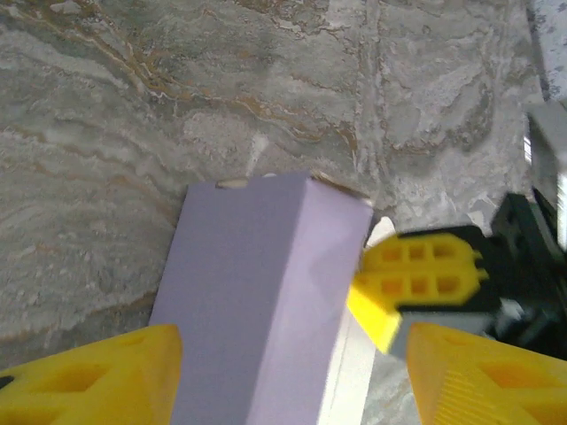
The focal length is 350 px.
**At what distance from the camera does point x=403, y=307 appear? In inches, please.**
5.8 inches

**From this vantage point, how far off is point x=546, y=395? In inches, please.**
2.2 inches

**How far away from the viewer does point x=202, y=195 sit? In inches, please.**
8.9 inches

